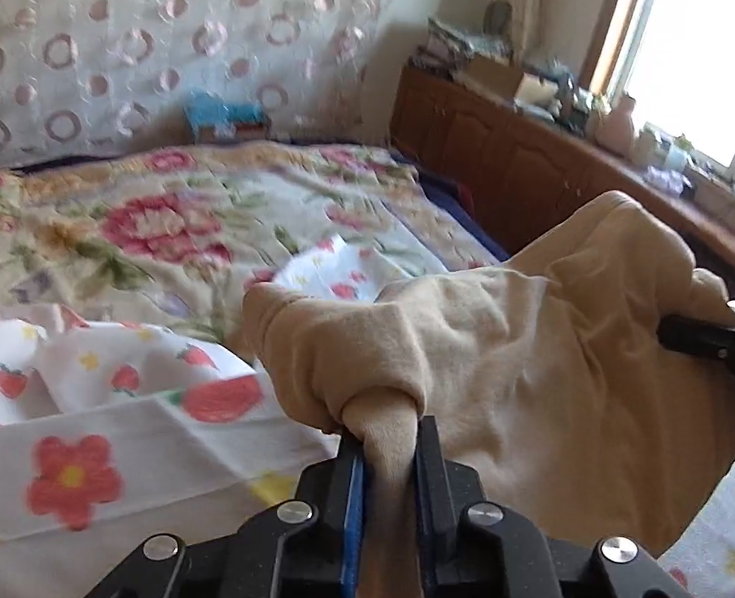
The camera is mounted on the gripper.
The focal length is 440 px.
Give me the depth of pixel column 286, row 49.
159.6 cm

Range to pixel column 492, row 28?
181.8 cm

Distance between the strawberry-print sheet @ column 49, row 484 and pixel column 320, row 194 please
94.6 cm

Which of the beige garment @ column 543, row 357 and pixel column 344, row 109 is the camera farther from?
Pixel column 344, row 109

